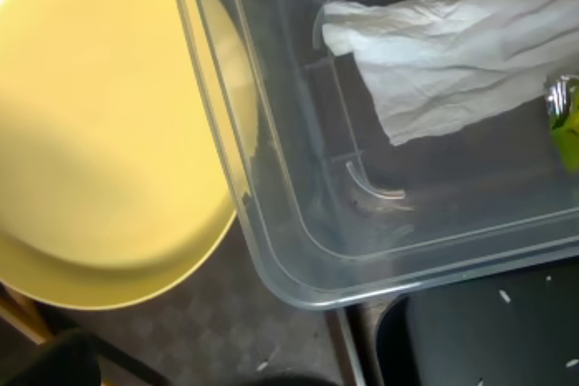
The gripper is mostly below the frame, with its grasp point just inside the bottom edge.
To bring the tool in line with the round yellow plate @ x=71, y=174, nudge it left.
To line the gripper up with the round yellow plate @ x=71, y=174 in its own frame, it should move 5.9 inches left and 1.6 inches down.
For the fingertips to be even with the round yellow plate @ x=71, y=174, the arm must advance 7.3 inches.
